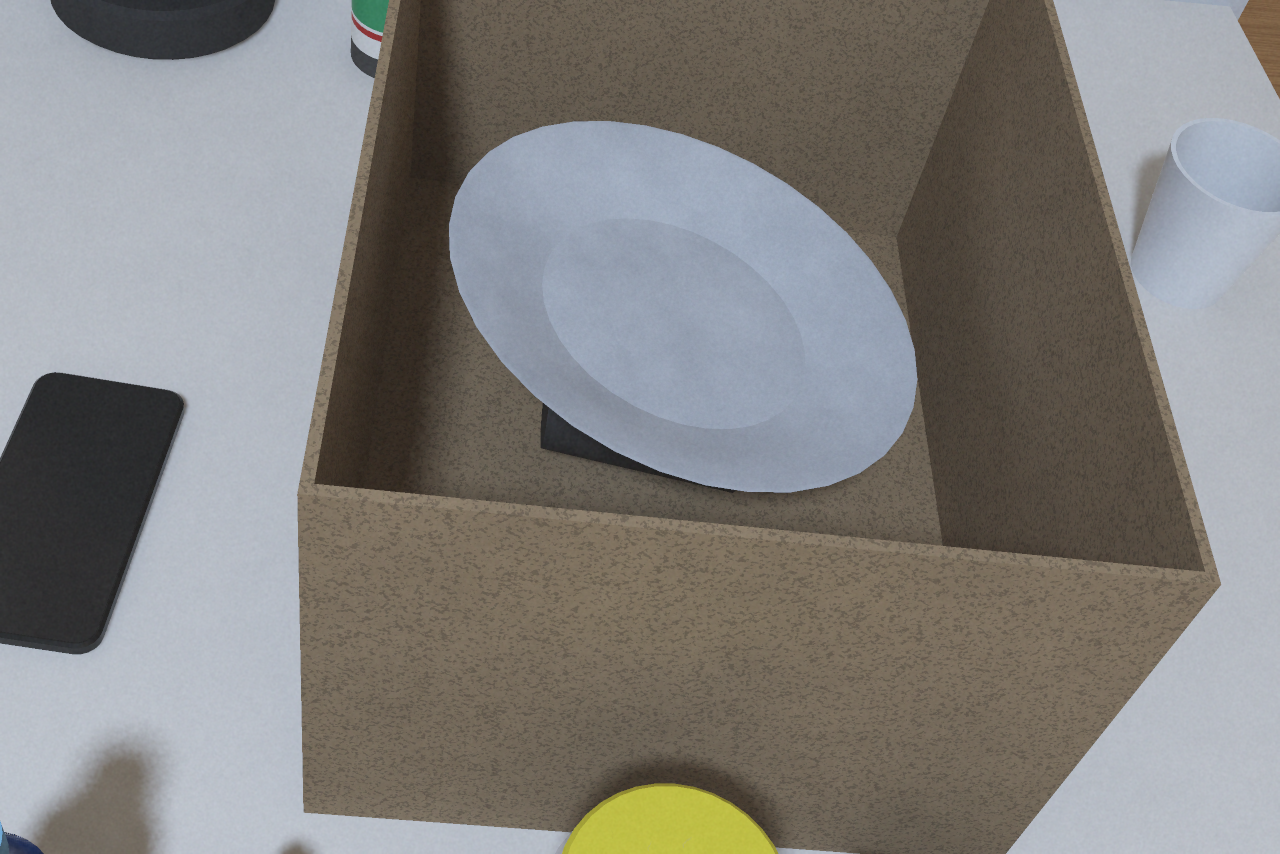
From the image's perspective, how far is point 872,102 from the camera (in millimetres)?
845

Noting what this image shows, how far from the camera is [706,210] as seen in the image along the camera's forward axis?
0.770 meters

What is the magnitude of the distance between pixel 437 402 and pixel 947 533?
0.267 m

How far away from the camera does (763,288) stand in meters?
0.755

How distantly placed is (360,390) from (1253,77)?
758mm

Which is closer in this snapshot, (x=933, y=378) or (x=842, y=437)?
(x=842, y=437)

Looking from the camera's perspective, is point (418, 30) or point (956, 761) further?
point (418, 30)

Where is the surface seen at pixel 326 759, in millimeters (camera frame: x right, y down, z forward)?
(-123, 130, 600)

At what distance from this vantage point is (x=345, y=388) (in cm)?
55.9

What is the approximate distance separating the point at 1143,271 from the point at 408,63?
1.520 feet

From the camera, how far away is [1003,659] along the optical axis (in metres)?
0.541

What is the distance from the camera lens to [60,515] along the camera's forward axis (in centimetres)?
69.9

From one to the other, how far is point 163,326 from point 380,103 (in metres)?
0.257

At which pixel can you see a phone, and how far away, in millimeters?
(77, 504), 704 millimeters

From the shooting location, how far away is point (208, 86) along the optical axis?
91.5 cm

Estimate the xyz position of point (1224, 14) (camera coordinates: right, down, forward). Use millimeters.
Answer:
(438, -309, 1149)

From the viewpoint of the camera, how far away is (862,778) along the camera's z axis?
24.02 inches

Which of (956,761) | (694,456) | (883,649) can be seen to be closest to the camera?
(883,649)
